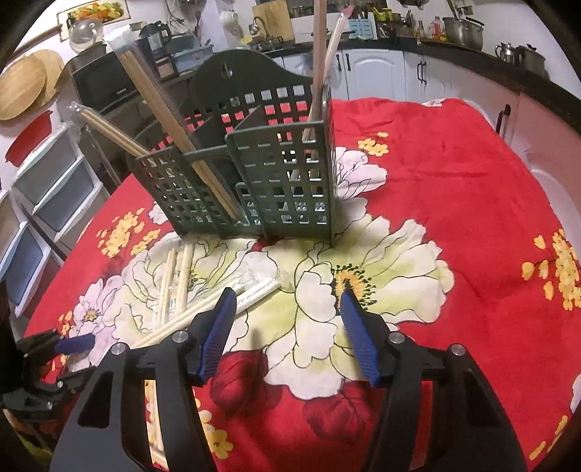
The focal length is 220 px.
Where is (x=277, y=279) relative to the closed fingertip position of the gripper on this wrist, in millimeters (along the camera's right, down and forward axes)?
(-10, -5, 40)

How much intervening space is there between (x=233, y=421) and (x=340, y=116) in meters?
0.439

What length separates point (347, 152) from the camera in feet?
0.867

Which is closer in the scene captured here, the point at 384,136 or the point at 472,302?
the point at 472,302

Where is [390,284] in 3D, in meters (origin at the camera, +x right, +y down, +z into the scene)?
(0.072, 0.033, 0.144)

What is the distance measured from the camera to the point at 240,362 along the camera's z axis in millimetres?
132

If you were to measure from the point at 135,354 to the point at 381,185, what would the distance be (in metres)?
0.235

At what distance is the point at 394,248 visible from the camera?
160 millimetres

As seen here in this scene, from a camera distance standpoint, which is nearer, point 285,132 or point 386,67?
point 285,132

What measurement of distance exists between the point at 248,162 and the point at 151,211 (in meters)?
0.225

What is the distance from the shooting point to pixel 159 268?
0.202 m

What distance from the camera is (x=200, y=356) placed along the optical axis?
69 millimetres

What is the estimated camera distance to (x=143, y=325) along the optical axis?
16.0 centimetres

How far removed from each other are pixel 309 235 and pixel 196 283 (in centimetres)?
10.7

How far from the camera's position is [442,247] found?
0.148m

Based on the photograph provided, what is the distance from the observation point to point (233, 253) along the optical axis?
0.645 feet

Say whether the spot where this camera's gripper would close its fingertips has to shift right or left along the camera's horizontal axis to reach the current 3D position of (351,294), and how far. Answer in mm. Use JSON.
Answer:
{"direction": "right", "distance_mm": 33}

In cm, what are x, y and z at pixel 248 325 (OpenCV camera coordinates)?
(-2.9, 6.2, 15.0)

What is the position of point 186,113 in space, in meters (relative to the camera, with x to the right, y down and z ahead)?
(-0.106, -0.129, 0.187)

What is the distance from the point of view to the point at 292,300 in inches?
6.17

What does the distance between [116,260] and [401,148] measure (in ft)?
1.326

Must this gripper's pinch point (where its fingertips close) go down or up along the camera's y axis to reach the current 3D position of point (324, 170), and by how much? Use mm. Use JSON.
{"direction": "up", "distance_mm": 79}

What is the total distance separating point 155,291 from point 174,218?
0.080 m

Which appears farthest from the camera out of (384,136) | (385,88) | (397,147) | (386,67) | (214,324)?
(385,88)

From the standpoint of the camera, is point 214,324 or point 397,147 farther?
point 397,147

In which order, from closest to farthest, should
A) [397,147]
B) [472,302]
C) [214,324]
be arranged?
[214,324] → [472,302] → [397,147]

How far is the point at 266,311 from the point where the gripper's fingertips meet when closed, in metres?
0.035
